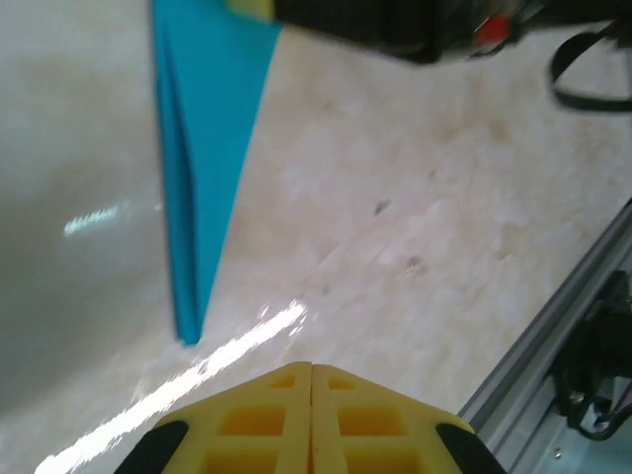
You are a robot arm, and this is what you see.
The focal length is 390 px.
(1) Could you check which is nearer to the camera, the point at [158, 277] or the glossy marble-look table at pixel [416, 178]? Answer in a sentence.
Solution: Between the point at [158, 277] and the glossy marble-look table at pixel [416, 178], the one more in the foreground is the point at [158, 277].
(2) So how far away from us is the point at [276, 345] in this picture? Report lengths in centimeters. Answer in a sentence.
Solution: The range from the camera to the point at [276, 345] is 16.1cm.
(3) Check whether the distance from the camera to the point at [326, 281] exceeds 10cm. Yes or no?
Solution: yes
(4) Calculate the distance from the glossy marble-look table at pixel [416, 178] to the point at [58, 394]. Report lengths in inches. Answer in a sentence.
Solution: Between the glossy marble-look table at pixel [416, 178] and the point at [58, 394], the distance is 7.3in.
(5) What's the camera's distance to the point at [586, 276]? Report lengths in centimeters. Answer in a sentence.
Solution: In camera coordinates, the point at [586, 276] has a depth of 38.3cm.
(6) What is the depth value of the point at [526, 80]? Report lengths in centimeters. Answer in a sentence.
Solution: From the viewpoint of this photo, the point at [526, 80] is 30.1cm away.
